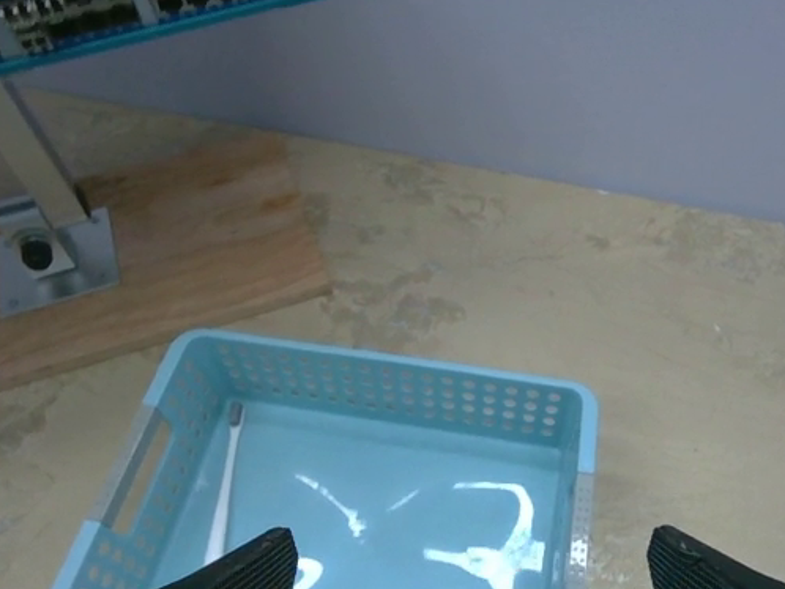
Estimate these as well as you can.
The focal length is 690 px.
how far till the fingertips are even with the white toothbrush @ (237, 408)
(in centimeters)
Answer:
approx. 28.7 cm
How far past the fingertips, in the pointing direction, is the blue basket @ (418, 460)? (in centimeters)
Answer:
approx. 25.2 cm
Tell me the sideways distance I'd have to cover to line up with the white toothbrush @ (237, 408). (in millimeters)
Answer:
184 mm to the left
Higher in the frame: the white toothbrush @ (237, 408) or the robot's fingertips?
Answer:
the white toothbrush @ (237, 408)
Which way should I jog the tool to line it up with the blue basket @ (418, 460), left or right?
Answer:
left
